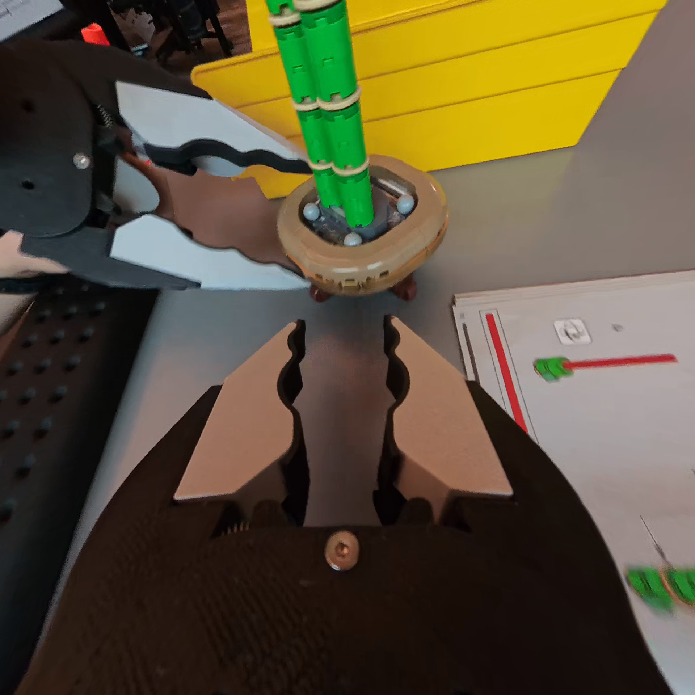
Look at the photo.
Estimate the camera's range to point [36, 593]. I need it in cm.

roughly 14.5 centimetres

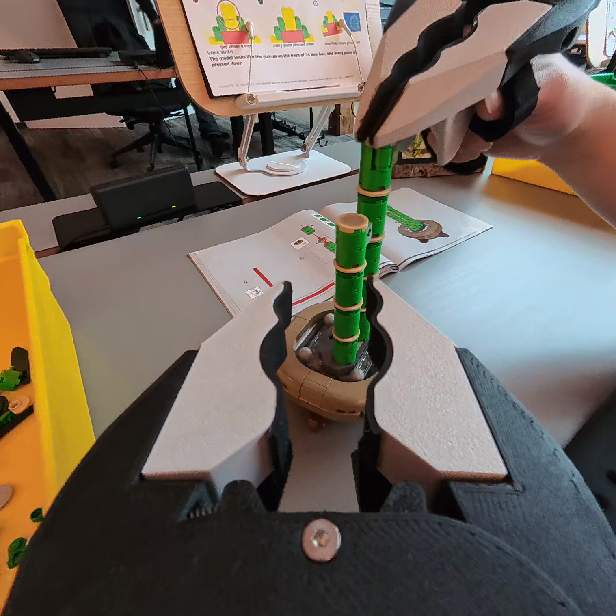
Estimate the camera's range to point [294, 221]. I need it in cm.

roughly 46.2 centimetres

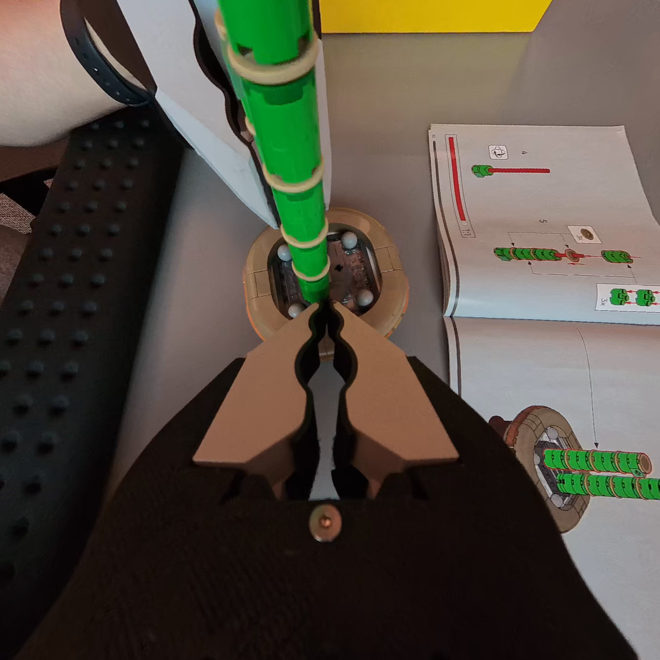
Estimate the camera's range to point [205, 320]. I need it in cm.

roughly 21.1 centimetres

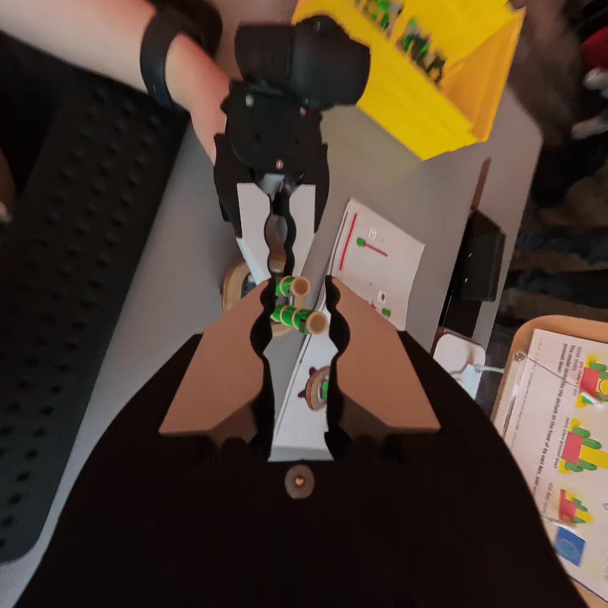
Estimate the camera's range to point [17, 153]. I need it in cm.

roughly 29.3 centimetres

